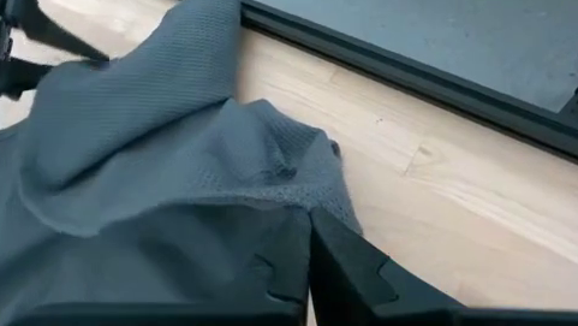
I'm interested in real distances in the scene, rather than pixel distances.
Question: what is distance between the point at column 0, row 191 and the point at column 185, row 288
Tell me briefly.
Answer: About 0.229 meters apart.

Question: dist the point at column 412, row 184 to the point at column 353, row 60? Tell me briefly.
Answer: That's roughly 0.114 meters.

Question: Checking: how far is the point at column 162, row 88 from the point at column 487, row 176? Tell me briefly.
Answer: 0.262 meters or so.

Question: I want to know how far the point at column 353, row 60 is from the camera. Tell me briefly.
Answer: Somewhere near 0.327 meters.

